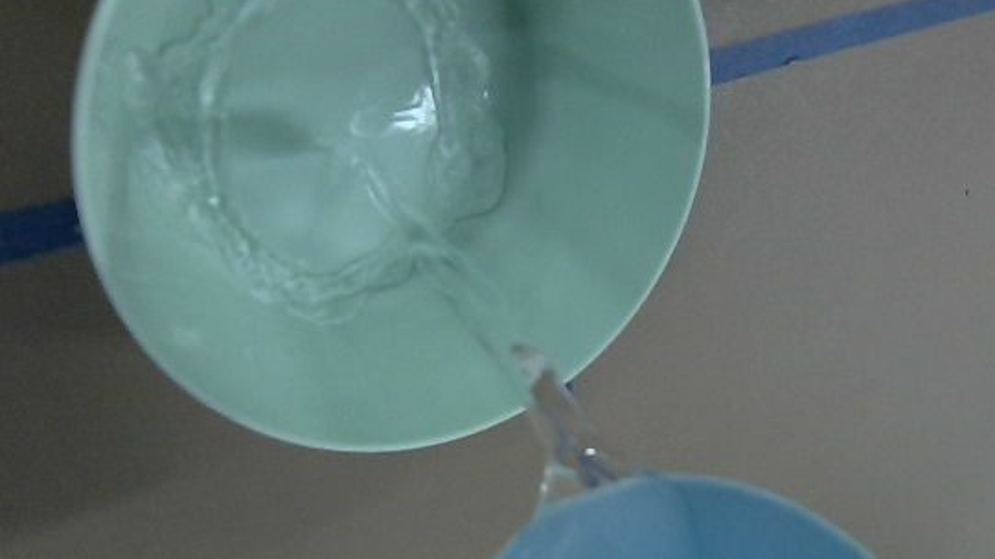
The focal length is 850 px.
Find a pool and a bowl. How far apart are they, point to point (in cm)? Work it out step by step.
Pool: pixel (331, 149), depth ≈ 17.8 cm
Bowl: pixel (607, 225), depth ≈ 19.7 cm
Difference across the image ≈ 6.0 cm
Depth difference = 19.7 − 17.8 = 1.9 cm
Distance = √(difference across the image² + depth difference²) = √(6.0² + 1.9²) = 6.3 cm
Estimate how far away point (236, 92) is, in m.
0.162
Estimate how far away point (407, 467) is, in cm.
24.2
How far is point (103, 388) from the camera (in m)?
0.183
